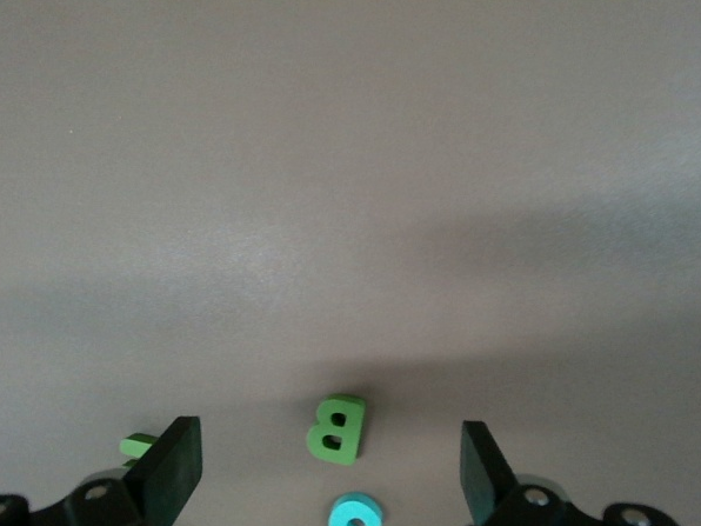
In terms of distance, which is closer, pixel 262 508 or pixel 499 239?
pixel 499 239

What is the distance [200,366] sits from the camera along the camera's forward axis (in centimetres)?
23.0

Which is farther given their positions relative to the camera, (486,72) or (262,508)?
(262,508)

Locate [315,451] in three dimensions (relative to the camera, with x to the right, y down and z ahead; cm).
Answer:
(-1.7, 9.0, 21.6)

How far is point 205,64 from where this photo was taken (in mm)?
225

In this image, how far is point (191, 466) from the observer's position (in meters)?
0.142

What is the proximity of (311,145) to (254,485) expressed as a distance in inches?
6.74

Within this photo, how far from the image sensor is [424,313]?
21.4 centimetres

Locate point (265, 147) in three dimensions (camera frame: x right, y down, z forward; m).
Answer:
(-0.041, -0.056, 0.222)

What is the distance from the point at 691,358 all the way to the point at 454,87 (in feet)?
0.530

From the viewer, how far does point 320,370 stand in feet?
0.728

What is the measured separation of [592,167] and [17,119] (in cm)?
28.5

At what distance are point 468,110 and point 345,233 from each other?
0.080 metres

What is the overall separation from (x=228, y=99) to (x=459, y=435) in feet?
0.643

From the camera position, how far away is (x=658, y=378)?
0.200 m

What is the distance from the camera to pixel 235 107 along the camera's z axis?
223 millimetres

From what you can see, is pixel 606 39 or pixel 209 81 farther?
pixel 209 81

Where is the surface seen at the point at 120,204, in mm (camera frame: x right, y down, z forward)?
(-117, -30, 233)

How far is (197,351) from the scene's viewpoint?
0.756 feet

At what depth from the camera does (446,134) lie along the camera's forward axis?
0.210 m

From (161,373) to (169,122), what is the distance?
0.126 m
